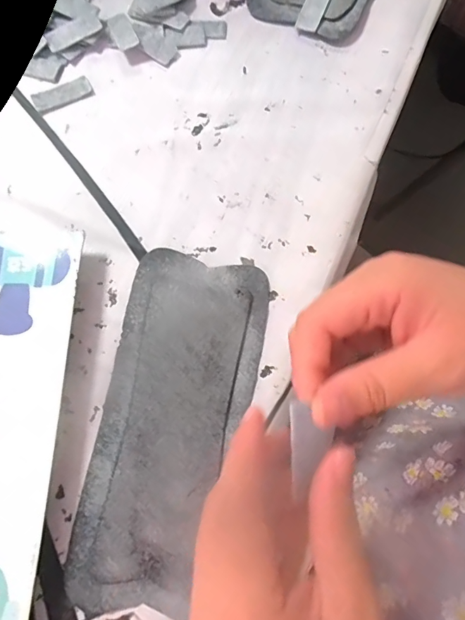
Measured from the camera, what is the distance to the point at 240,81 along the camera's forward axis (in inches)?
13.68

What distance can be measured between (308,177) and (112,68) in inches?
7.55

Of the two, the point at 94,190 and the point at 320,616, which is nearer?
the point at 320,616

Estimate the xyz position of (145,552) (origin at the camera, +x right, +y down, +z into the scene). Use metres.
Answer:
(-0.053, 0.148, 0.252)

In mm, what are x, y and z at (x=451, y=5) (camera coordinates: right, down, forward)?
(355, -492, 668)

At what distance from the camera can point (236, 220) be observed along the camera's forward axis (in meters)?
0.315

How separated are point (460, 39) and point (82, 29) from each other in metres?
0.690

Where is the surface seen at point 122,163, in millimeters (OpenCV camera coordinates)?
(-86, -115, 326)

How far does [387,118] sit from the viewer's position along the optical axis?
1.120ft

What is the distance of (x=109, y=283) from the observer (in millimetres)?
302

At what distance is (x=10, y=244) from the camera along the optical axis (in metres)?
0.292

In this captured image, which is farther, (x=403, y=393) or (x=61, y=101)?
(x=61, y=101)

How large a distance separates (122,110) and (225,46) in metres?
0.107

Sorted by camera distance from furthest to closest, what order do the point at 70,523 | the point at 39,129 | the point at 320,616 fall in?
the point at 39,129 → the point at 70,523 → the point at 320,616

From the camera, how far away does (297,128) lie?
337 mm

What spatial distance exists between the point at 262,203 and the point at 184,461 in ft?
0.639

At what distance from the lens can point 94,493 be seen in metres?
0.262

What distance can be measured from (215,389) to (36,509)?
0.418 ft

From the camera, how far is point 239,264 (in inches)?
11.98

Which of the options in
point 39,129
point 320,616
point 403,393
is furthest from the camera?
point 39,129

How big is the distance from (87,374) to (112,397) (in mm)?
24

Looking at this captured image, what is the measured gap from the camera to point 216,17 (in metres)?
0.363

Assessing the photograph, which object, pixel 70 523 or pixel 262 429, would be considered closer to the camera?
pixel 262 429
